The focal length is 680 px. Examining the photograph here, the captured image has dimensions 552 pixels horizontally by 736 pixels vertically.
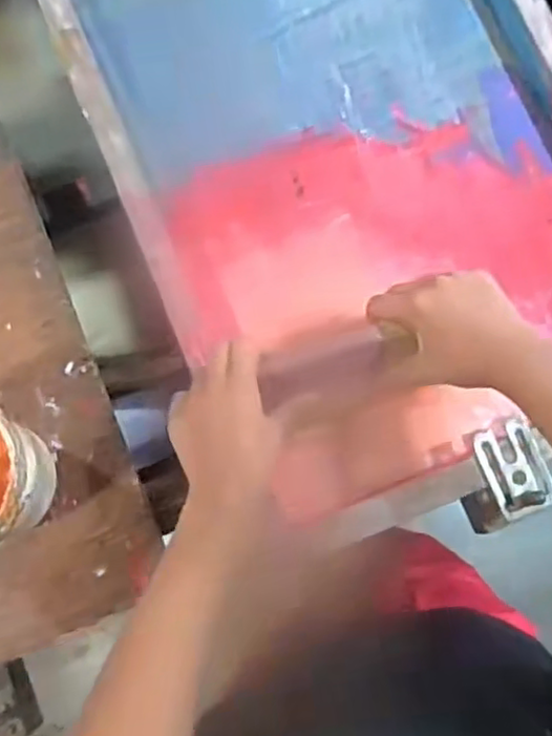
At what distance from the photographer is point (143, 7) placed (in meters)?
0.714

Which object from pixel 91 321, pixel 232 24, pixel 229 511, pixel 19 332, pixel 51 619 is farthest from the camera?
pixel 91 321

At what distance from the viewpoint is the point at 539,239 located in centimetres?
65.8

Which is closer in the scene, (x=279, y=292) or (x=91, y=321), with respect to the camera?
(x=279, y=292)

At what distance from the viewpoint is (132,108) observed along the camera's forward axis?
0.687m

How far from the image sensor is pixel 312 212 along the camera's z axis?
26.32 inches

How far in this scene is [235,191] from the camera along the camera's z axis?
0.664m

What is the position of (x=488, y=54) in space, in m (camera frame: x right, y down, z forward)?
(0.215, -0.315, 0.701)

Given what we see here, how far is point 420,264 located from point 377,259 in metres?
0.041

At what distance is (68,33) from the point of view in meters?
0.674

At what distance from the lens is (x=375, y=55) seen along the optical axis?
0.708 meters

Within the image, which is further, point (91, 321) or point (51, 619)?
point (91, 321)

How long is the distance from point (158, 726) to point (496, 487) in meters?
0.330

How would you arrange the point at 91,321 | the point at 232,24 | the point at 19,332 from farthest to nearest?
the point at 91,321 > the point at 232,24 > the point at 19,332

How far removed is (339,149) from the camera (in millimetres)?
681

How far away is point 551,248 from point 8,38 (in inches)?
51.02

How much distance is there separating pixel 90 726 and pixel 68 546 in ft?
0.721

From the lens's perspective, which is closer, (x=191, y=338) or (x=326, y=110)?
(x=191, y=338)

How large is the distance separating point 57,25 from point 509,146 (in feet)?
1.494

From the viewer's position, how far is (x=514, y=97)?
2.259 feet

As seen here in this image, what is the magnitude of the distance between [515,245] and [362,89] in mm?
219

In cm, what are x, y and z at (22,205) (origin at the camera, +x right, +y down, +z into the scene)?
(-24.4, -15.6, 66.8)

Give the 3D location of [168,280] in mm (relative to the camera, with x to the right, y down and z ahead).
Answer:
(-97, -78, 621)
